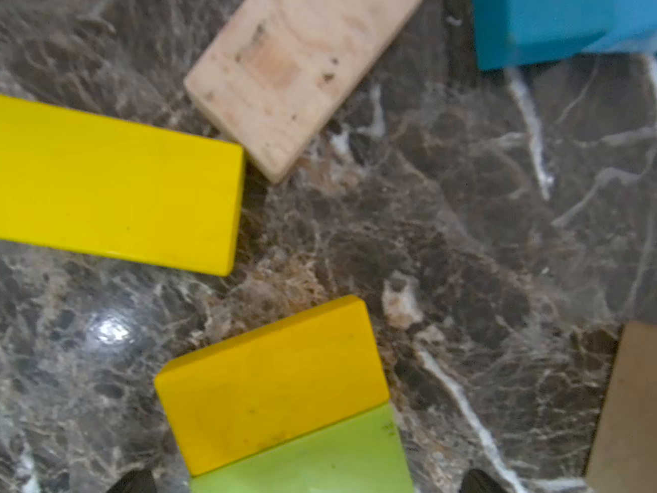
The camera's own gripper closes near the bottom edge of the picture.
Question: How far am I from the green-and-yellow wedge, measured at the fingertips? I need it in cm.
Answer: 1.4

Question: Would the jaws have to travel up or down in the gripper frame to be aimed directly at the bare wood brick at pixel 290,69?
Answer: up

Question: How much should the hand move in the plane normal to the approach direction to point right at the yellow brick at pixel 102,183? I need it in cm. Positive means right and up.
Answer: (-4.7, 7.5)

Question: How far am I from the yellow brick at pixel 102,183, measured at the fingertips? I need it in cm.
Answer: 9.0

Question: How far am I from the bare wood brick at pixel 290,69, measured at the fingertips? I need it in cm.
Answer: 10.2

